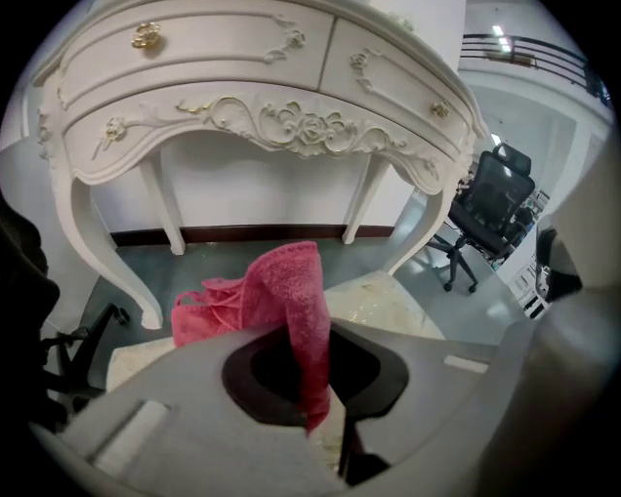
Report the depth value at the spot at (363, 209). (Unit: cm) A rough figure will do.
74
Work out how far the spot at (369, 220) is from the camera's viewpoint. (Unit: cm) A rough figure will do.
92
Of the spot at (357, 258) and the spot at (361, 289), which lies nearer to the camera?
spot at (361, 289)
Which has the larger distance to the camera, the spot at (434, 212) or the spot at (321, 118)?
spot at (434, 212)
